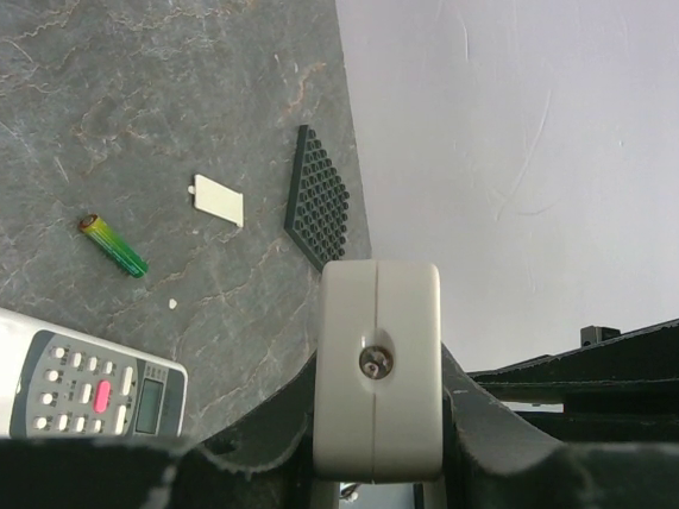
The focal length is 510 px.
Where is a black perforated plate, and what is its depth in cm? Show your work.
Location: (316, 203)
Edge pixels: (311, 263), (324, 148)
Apparent span = √((324 - 311)² + (263 - 148)²) = 116 px
Physical span ≈ 12.9 cm
Depth = focal length × physical span / apparent span = 510 × 12.9 / 116 = 56.7 cm
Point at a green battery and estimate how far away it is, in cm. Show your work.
Location: (93, 226)
Edge pixels: (84, 217), (144, 273)
Apparent span = √((144 - 84)² + (273 - 217)²) = 82 px
Physical span ≈ 4.2 cm
Depth = focal length × physical span / apparent span = 510 × 4.2 / 82 = 26.1 cm
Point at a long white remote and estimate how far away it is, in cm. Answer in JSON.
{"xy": [23, 378], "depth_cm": 20.1}
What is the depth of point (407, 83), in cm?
75.6
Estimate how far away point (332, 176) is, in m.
0.58
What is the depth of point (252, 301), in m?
0.41
